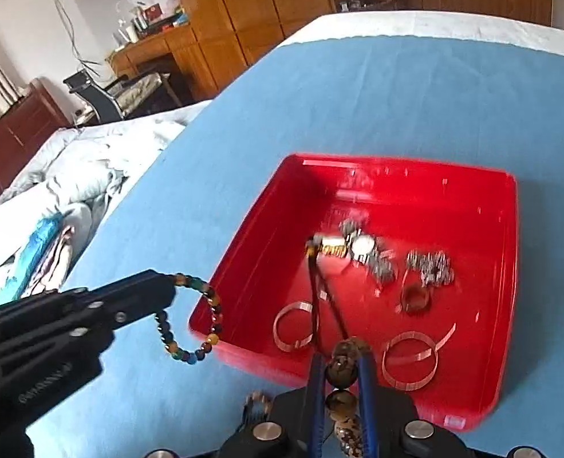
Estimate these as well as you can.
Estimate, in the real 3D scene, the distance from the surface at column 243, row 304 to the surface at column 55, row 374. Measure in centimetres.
Straight line: 26.4 cm.
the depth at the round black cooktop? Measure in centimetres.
I can't tell, because I don't see any round black cooktop.
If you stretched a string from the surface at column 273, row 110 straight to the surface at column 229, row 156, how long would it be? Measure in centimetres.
14.0 cm or so.
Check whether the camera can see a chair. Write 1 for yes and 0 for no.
1
